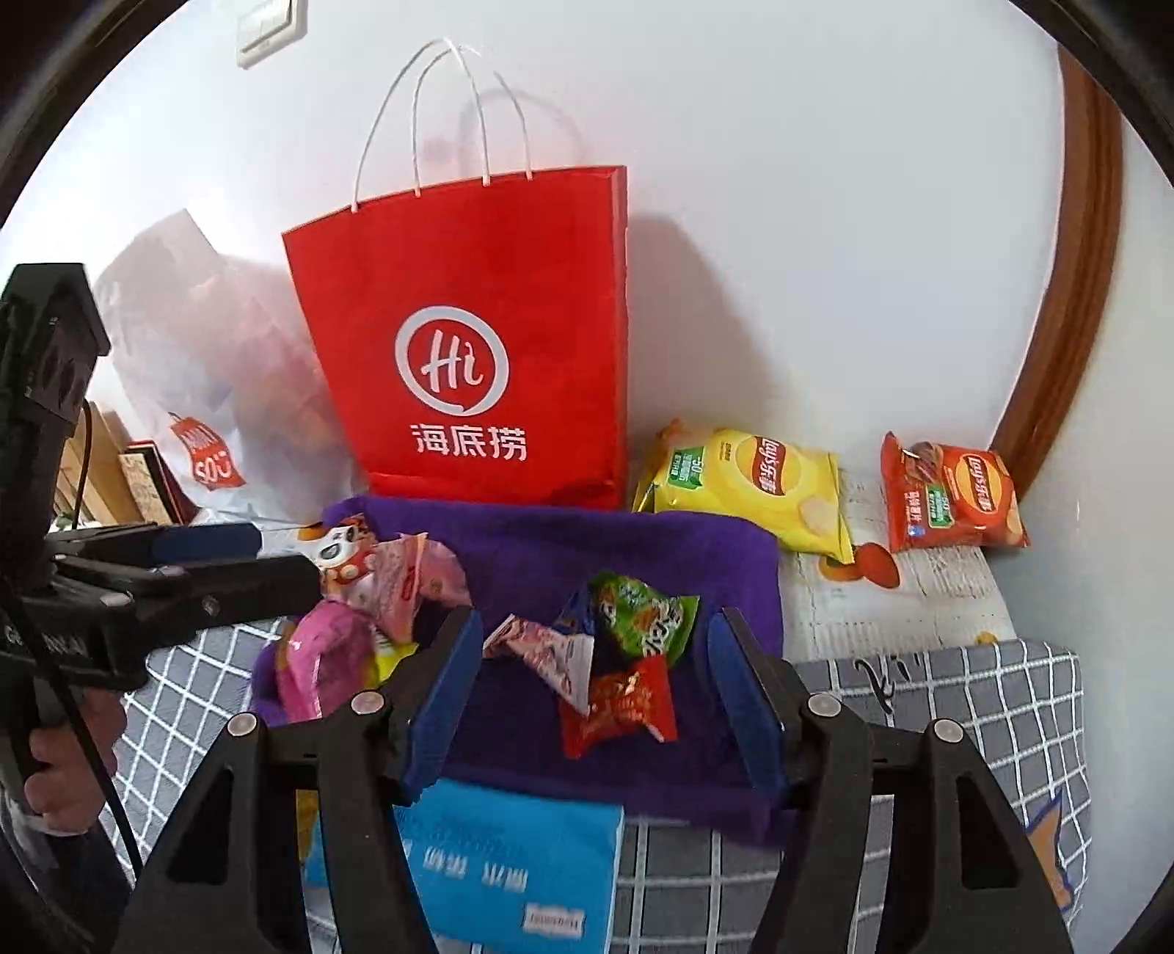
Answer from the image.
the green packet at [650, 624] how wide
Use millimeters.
44 millimeters wide.

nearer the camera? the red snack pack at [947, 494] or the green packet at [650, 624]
Going with the green packet.

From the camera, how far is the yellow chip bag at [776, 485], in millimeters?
356 millimeters from the camera.

